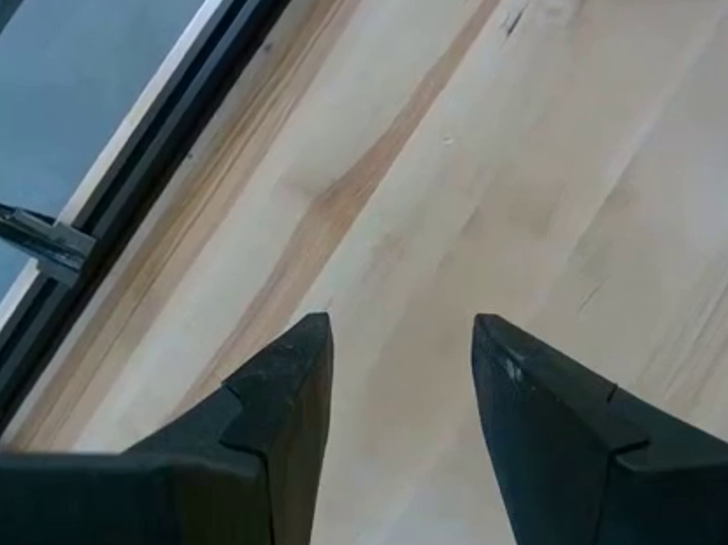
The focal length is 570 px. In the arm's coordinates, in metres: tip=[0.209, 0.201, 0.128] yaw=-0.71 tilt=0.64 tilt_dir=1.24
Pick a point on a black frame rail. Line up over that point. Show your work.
Black frame rail: at (234, 35)
Spot straight below the gripper: (469, 364)
Offset right in the image ≈ -0.106 m
Offset up in the image ≈ 0.160 m
Image right, in the arm's axes = (cos(yaw), sin(yaw)) = (cos(-0.71), sin(-0.71)) = (0.758, -0.652)
Image up, in the arm's axes = (-sin(yaw), cos(yaw)) = (0.652, 0.758)
Move = offset right × image right + offset up × image up = -0.106 × (0.758, -0.652) + 0.160 × (0.652, 0.758) = (0.024, 0.190) m
Target = tip + move = (0.209, 0.201) + (0.024, 0.190) = (0.233, 0.391) m
Length of the move = √(0.024² + 0.190²) = 0.192 m
Lined up before moving (within 0.02 m)? 0.192 ≥ 0.02, so no
